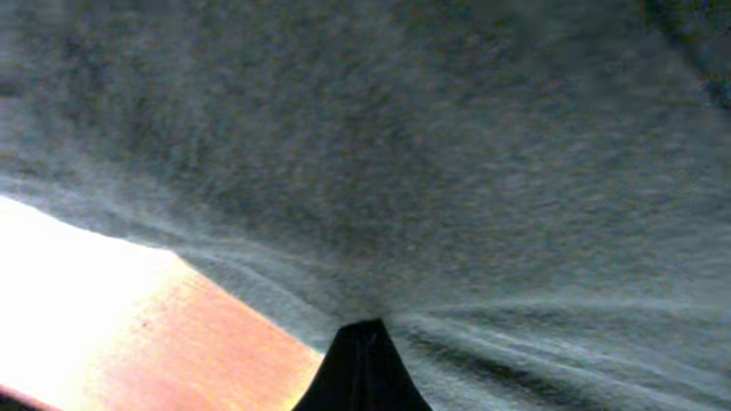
Input: Which is the closer of the two, the spot at pixel (213, 371) or the spot at pixel (407, 309)?
Output: The spot at pixel (407, 309).
Input: Can you measure the spot at pixel (213, 371) to the spot at pixel (38, 247)?
Output: Around 0.07 m.
Input: Depth of the spot at pixel (168, 375) from the viewer?
Output: Around 0.15 m.
Input: the camera and the spot at pixel (38, 247) less than 0.059 m apart? Answer yes or no.
Output: No.
Input: Estimate the camera's range to the spot at pixel (111, 260).
Output: Around 0.12 m.
